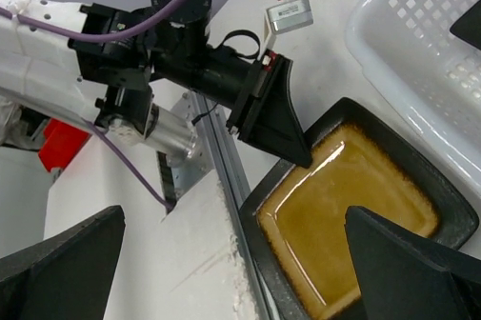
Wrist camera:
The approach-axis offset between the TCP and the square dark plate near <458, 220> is 7.3 cm.
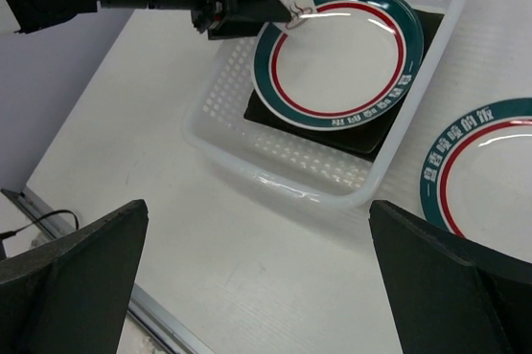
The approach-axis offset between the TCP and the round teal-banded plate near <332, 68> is 31.0 cm.
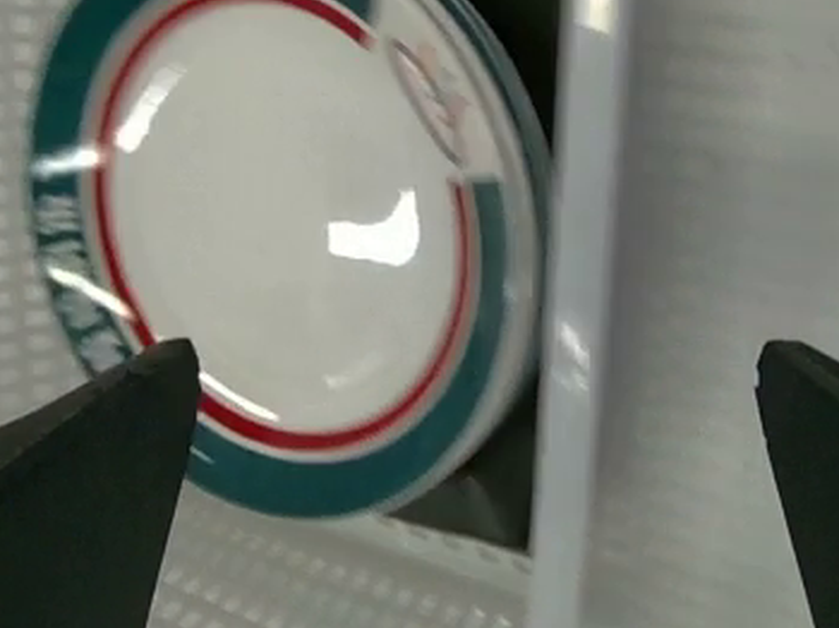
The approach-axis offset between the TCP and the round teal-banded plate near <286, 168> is 14.1 cm.
